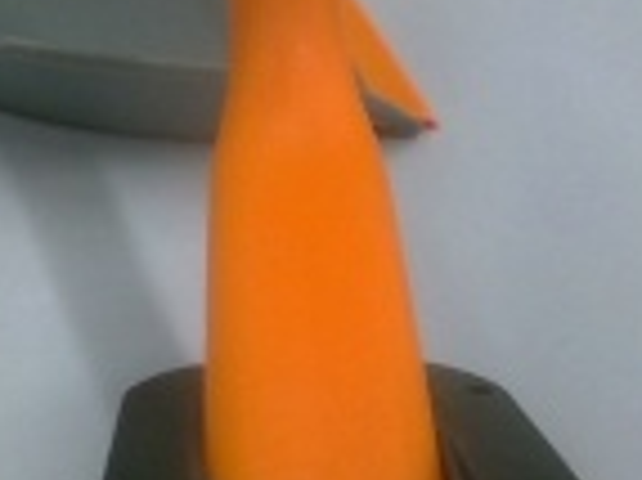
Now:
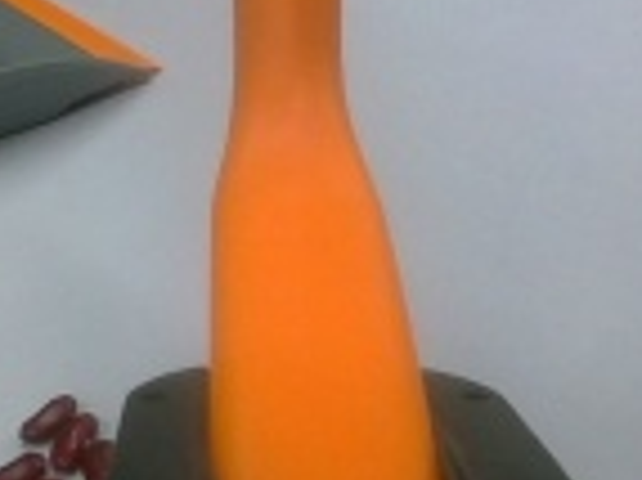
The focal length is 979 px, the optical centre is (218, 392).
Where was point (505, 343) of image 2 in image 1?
out of view
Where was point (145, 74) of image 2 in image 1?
[414, 126]
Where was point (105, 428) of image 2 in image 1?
out of view
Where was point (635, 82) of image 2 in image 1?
out of view
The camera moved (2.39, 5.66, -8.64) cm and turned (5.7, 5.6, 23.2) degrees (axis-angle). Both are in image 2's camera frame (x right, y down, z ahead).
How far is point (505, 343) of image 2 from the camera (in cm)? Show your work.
In image 1: out of view, so can't triangulate
Estimated depth ≈ 22.4 cm
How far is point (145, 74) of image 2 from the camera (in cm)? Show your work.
In image 1: (414, 126)
Lens distortion: small
With the camera's turn undone = (414, 126) rotated by (-5.7, -5.6, -23.2) degrees = (218, 193)
Disparity in y = 193 − 74 = 119 px
Pixels from centre = 193 − 392 = -199 px
Depth = (focal length × move down − pixels from centre × move ahead) ÷ disparity = (979 × 5.66 − (-199) × (-8.64)) ÷ 119 = (5541.14 − 1719.36) ÷ 119 = 3821.78 ÷ 119 = 32.1 cm
